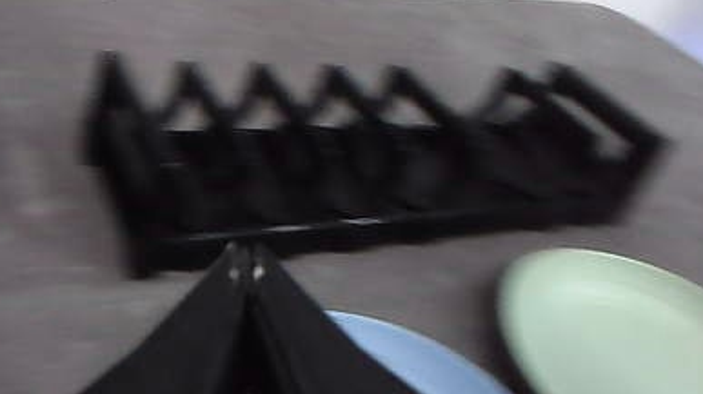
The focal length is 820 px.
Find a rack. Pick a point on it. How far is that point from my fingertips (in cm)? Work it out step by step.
Where the fingertips would meet: at (245, 274), depth ≈ 13.3 cm
Rack: at (369, 158), depth ≈ 54.4 cm
Ahead = object depth - fingertip depth = 54.4 - 13.3 = 41.1 cm
Right of the fingertips ≈ 8.2 cm
Down from the fingertips ≈ 0.7 cm
Total distance = sqrt(ahead^2 + right^2 + down^2) = sqrt(41.1^2 + 8.2^2 + 0.7^2) = 41.9 cm
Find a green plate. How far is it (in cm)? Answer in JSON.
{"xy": [642, 362], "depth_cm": 49.5}
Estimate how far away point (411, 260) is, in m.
0.523
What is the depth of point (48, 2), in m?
0.698
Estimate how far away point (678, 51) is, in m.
1.016
